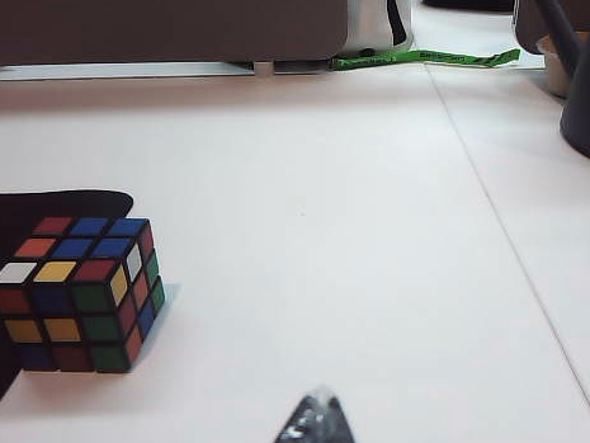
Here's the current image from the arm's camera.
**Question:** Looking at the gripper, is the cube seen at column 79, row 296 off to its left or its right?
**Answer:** left

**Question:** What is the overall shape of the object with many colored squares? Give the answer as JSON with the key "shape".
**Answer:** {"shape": "cube"}

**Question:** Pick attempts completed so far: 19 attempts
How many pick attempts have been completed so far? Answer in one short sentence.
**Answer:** 19 attempts have been completed so far.

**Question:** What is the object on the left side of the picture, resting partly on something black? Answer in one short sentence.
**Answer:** It is a Rubik's cube.

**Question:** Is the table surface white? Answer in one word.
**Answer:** Yes

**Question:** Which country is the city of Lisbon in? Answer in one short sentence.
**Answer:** Lisbon is in Portugal.

